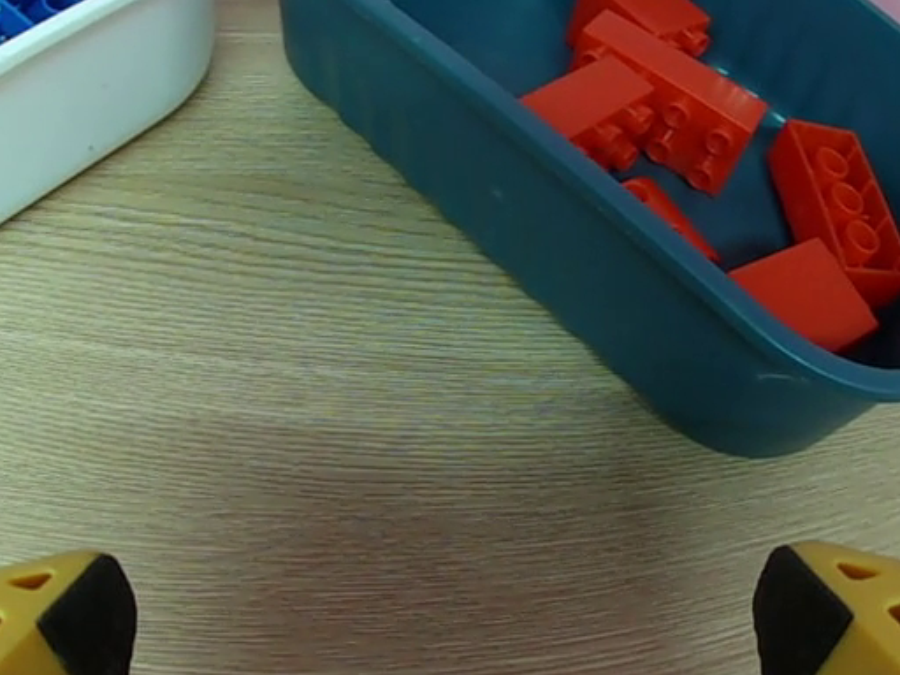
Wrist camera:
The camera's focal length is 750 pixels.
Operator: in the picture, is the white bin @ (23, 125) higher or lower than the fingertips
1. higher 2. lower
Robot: 1
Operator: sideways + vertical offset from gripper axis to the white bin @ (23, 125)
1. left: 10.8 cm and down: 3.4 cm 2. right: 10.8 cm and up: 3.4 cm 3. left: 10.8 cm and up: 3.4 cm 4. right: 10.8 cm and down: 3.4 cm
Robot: 3
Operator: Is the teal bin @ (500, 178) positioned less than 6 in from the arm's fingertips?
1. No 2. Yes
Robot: 2
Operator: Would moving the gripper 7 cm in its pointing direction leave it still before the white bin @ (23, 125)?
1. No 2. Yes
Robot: 2
